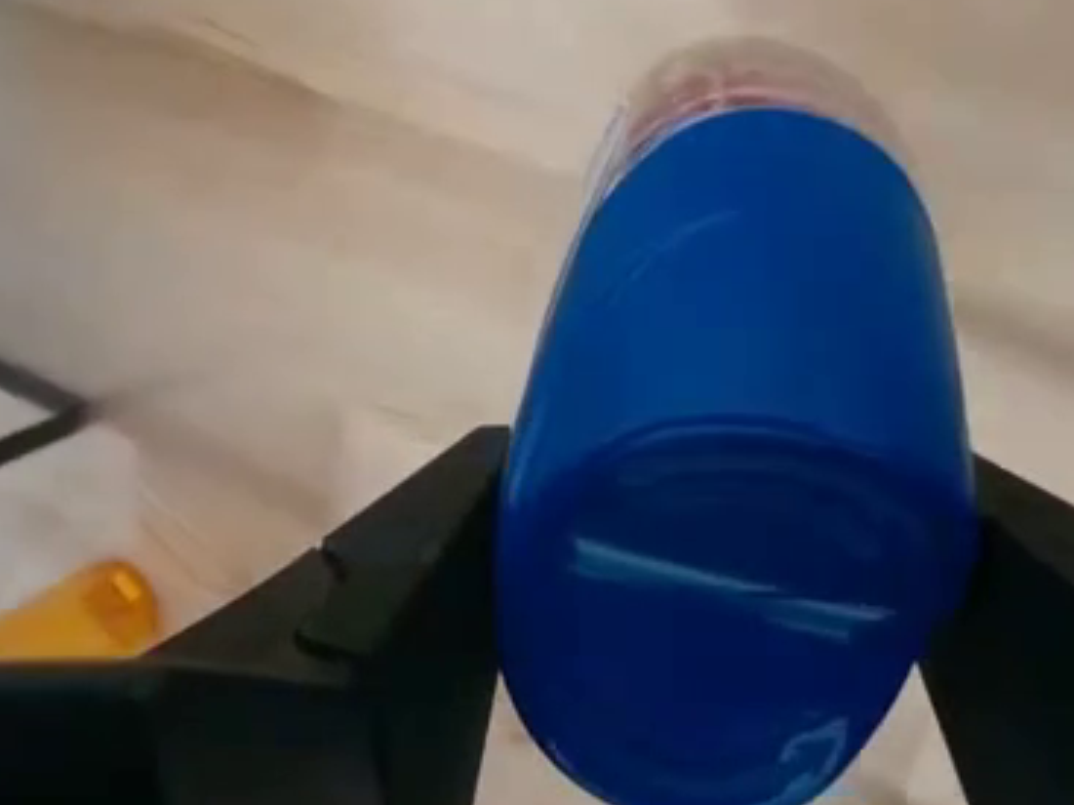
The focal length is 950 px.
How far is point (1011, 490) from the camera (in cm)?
8.6
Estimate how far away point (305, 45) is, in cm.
27.2
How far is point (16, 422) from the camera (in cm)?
35.7
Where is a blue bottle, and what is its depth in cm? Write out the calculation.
Pixel: (738, 522)
Edge pixels: (516, 430), (964, 430)
Size in the image = 964 - 516 = 448 px
True size ≈ 3.7 cm
Distance from the camera = focal length * true size / size in the image = 950 * 3.7 / 448 = 7.8 cm
